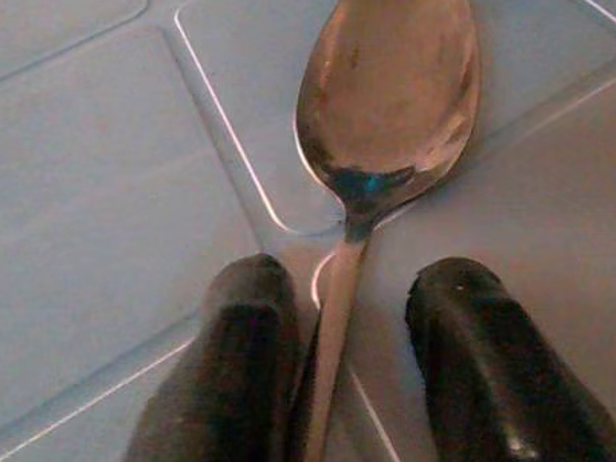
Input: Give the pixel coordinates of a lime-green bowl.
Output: not in view
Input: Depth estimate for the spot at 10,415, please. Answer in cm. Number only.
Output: 10.2
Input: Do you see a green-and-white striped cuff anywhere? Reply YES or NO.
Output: NO
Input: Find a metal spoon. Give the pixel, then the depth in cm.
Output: 389,74, 12.9 cm
